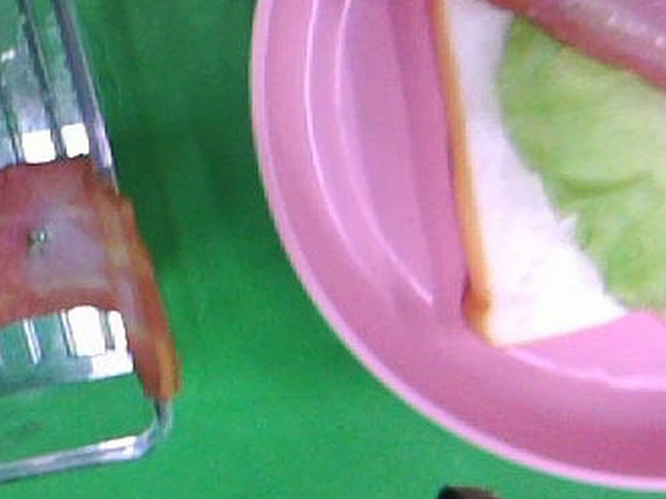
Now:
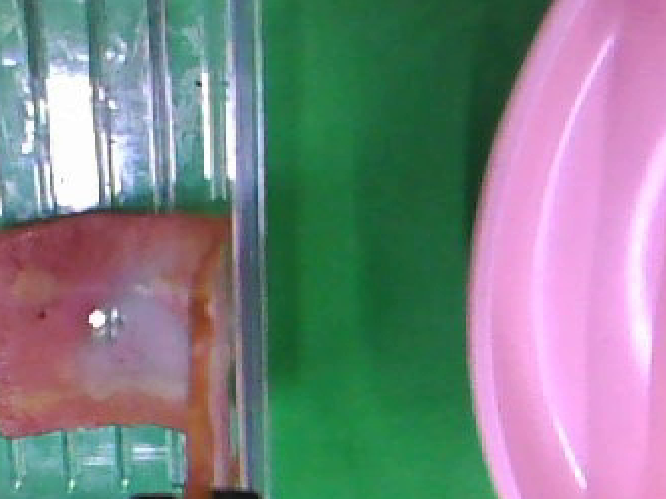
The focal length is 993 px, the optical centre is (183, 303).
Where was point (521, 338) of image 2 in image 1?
[312, 194]
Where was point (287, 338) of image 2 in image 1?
[165, 231]
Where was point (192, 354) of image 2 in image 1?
[102, 253]
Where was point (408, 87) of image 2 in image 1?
[209, 40]
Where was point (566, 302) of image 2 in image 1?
[341, 166]
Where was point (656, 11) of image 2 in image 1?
out of view
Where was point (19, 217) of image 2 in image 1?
out of view
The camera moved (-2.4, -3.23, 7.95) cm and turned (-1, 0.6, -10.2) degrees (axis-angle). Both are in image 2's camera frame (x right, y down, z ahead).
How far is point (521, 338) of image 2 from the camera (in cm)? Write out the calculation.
Same point in image 1: (312, 194)
Lens distortion: small
Corrected for the turn = (312, 194) rotated by (1, -0.6, 10.2) degrees = (321, 200)
Shift in x = 321 − 521 = -200 px
Pixels from centre = 321 − 183 = 138 px
Depth = (focal length × move right − pixels from centre × move ahead) ÷ shift = (993 × (-2.4) − 138 × 7.95) ÷ (-200) = (-2383.2 − 1097.1) ÷ (-200) = -3480.3 ÷ (-200) = 17.4 cm
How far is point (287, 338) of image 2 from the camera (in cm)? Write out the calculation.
Same point in image 1: (165, 231)
Lens distortion: small
Corrected for the turn = (165, 231) rotated by (1, -0.6, 10.2) degrees = (169, 211)
Shift in y = 211 − 338 = -127 px
Pixels from centre = 211 − 303 = -92 px
Depth = (focal length × move down − pixels from centre × move ahead) ÷ shift = (993 × (-3.23) − (-92) × 7.95) ÷ (-127) = (-3207.39 − (-731.4)) ÷ (-127) = -2475.99 ÷ (-127) = 19.5 cm
